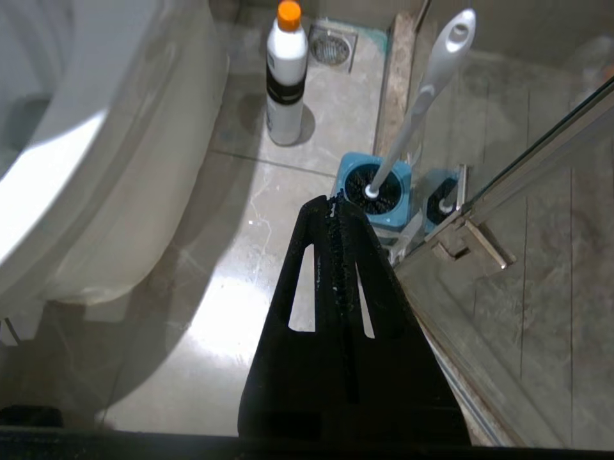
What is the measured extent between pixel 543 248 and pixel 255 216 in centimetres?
46.1

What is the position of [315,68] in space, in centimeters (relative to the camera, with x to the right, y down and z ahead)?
(1.4, -31.4, 80.0)

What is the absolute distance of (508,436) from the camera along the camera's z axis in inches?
23.37

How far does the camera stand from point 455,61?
0.336 meters

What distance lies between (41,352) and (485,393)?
2.172ft

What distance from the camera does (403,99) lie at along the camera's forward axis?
745 mm

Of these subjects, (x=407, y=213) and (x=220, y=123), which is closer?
(x=407, y=213)

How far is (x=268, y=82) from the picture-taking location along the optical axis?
0.605 m

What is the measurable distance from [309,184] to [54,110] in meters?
0.471

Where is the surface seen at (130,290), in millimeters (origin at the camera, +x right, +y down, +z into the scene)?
(-283, 96, 644)

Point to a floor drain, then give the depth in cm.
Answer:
(330, 46), 81.8 cm

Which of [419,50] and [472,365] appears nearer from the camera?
[472,365]

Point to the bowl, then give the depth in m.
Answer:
(39, 179), 0.286 m

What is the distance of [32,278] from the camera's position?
323mm

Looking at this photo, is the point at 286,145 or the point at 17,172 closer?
the point at 17,172

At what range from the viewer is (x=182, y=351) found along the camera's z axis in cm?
62.8

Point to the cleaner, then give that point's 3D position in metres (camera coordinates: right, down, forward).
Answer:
(285, 76), at (-0.032, -0.216, 0.580)

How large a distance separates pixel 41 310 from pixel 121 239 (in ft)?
0.709

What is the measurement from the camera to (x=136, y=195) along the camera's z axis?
0.561 meters

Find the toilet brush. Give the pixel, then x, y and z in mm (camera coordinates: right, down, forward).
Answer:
(429, 83), at (106, -129, 366)

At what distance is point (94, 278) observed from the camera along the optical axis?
53.5 centimetres
